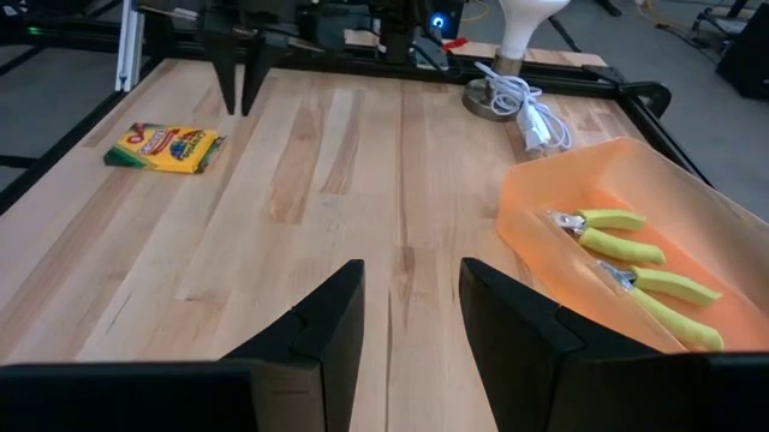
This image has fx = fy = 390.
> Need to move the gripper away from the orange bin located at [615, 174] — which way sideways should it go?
Left.
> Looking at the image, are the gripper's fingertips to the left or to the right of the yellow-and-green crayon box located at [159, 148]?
Right.
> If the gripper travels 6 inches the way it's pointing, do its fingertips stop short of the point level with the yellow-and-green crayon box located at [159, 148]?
Yes.
